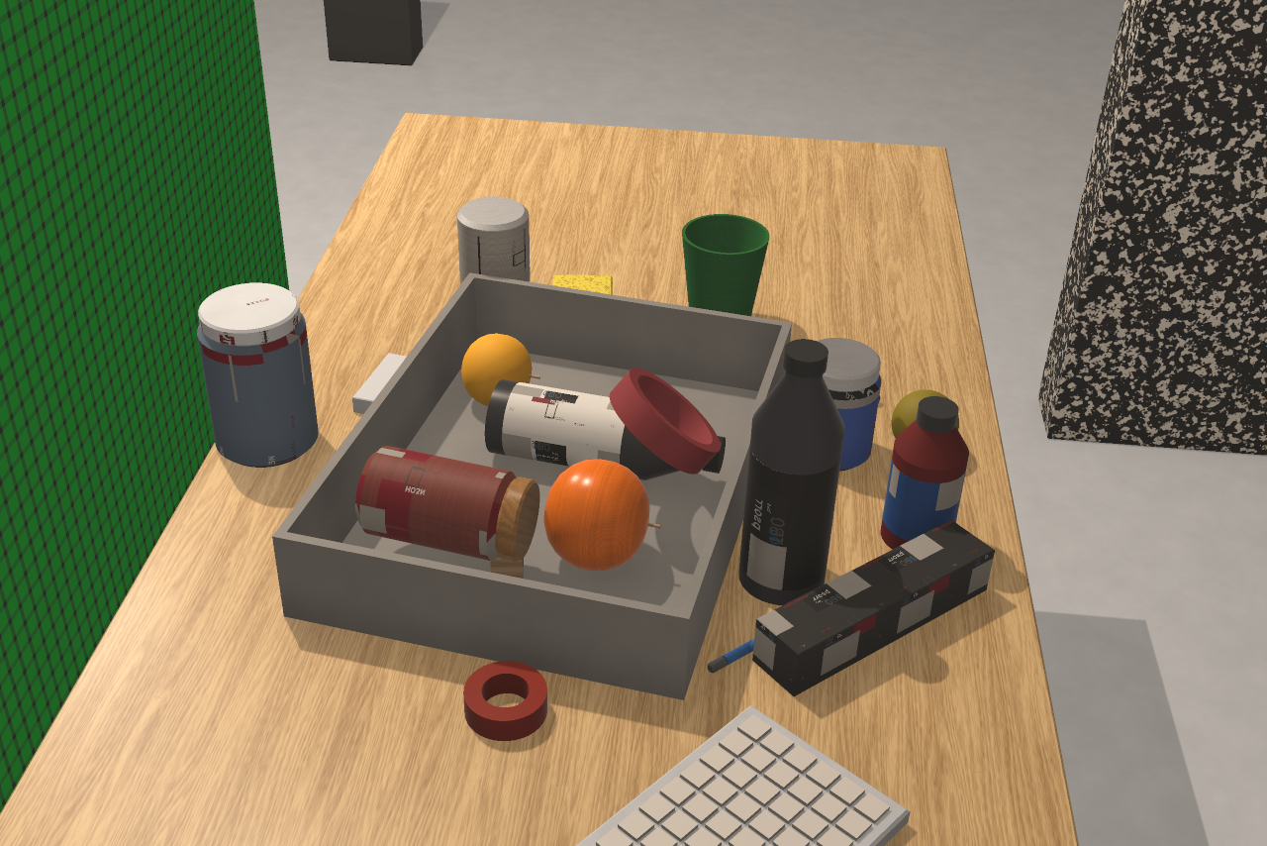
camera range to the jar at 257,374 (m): 1.159
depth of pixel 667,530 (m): 1.157
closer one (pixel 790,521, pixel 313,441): pixel 790,521
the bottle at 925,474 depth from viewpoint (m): 1.097
